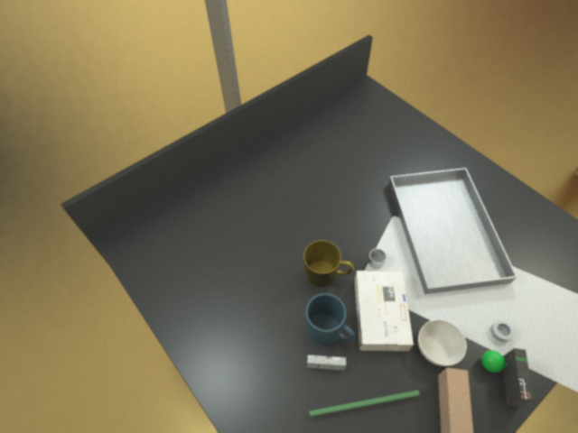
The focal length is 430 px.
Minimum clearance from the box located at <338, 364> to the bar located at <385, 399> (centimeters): 7.7
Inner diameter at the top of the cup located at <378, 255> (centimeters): 4.2
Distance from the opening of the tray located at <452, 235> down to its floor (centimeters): 3.5
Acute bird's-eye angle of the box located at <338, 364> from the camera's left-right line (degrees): 4
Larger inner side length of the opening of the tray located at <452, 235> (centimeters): 36.6
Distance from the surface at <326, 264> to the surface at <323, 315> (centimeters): 14.6
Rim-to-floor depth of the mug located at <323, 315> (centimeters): 11.1
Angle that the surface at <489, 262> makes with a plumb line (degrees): 90
